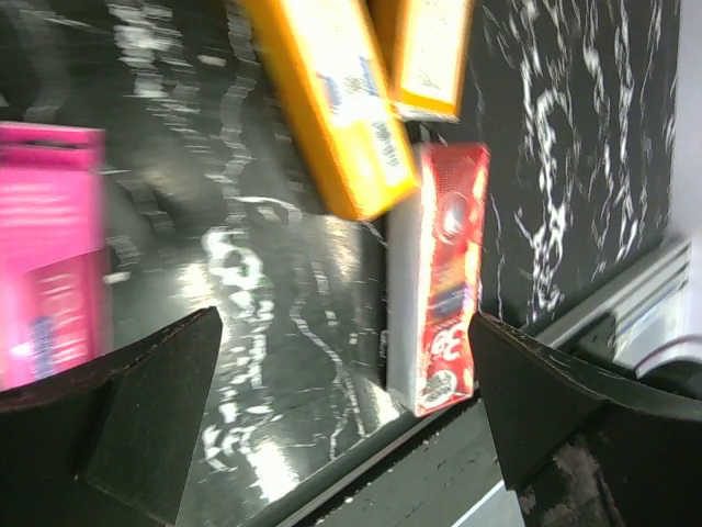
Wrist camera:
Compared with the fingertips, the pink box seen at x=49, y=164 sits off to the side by 13.0cm to the left.
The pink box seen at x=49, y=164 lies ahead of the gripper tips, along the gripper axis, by 7.0cm.
